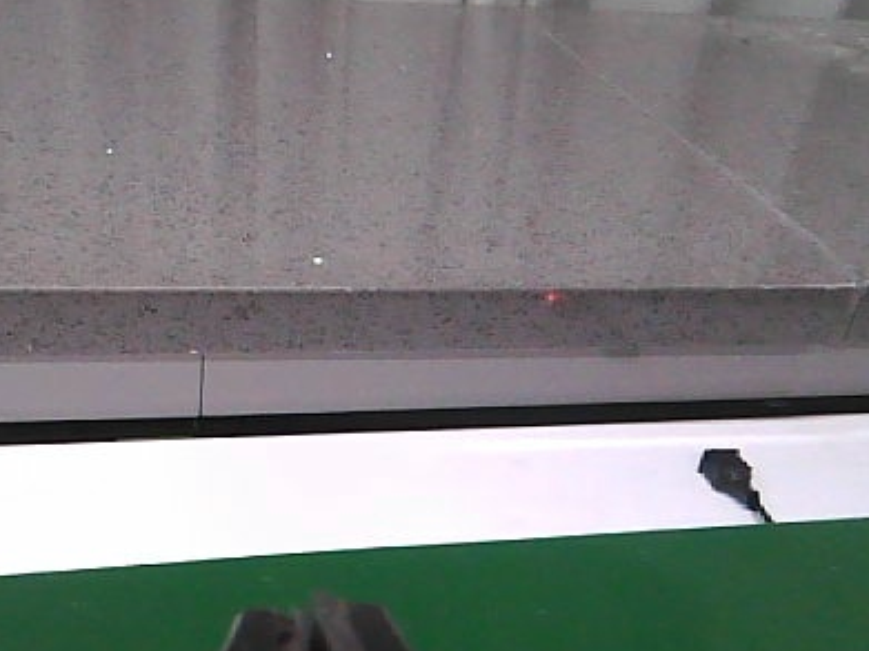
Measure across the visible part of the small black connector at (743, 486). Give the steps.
Real size ≈ 4.8 cm
Edges: (707, 450), (768, 511)
Apparent size = sqrt((768 - 707)^2 + (511 - 450)^2) = 86 px
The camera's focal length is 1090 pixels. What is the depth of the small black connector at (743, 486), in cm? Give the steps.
Depth = focal length * real size / apparent size = 1090 * 4.8 / 86 = 60.8 cm
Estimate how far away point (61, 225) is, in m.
0.611
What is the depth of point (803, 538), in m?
0.473
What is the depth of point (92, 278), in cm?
56.2
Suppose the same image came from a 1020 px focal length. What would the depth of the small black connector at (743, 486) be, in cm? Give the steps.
Depth = focal length * real size / apparent size = 1020 * 4.8 / 86 = 56.9 cm
